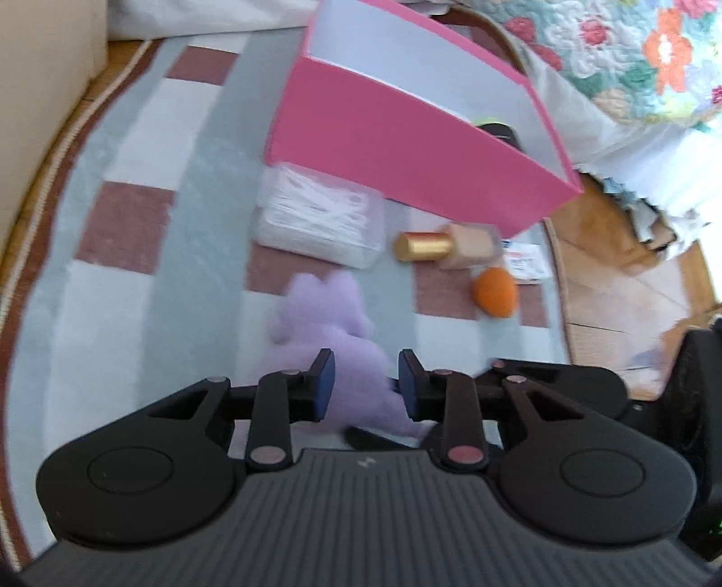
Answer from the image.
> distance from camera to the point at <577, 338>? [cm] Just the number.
37.8
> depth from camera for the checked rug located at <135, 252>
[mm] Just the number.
189
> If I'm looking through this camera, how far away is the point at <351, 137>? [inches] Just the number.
9.1
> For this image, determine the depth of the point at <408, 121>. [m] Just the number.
0.215
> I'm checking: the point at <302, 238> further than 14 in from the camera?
No
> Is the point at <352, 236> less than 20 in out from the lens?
Yes
